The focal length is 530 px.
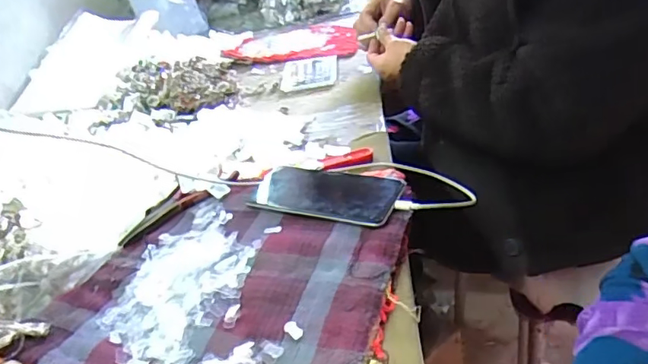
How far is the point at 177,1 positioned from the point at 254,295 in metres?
1.01

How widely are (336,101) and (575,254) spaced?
42.1cm

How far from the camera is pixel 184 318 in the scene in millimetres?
445

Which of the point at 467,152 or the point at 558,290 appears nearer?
the point at 467,152

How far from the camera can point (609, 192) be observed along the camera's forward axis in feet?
2.34

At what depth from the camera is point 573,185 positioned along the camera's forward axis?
0.71 meters

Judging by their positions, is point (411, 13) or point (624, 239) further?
point (411, 13)

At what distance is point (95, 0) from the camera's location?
1318mm

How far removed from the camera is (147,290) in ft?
1.57

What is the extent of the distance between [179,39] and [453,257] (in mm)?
790

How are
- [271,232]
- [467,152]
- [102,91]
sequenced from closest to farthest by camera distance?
[271,232], [467,152], [102,91]

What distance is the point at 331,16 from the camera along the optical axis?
1.28 metres

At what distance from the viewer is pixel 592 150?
671 mm

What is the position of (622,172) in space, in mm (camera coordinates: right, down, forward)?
(394, -13, 695)

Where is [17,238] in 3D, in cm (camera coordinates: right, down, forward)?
(-30.6, 5.7, 53.1)

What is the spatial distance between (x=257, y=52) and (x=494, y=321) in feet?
2.87

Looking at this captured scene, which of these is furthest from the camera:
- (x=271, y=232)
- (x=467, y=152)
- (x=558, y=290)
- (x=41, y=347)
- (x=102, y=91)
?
(x=102, y=91)

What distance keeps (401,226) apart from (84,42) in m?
0.93

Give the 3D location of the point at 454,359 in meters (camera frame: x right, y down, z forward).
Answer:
(0.288, 0.393, 1.158)

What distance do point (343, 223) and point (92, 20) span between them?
93.2 centimetres

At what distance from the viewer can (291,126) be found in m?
0.75

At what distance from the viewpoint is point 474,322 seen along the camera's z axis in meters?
1.32

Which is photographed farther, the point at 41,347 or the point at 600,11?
the point at 600,11
